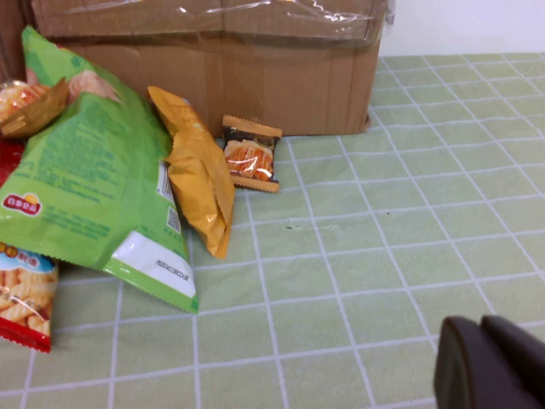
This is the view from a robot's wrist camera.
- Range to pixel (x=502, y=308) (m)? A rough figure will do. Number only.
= 0.37
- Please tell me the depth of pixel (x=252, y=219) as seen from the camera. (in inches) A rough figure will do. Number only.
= 17
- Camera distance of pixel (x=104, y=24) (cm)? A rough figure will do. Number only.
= 43
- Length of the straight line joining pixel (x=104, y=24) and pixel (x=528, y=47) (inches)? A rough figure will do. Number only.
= 22
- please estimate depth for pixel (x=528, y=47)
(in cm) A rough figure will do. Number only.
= 71
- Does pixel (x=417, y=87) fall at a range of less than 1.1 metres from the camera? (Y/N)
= Y
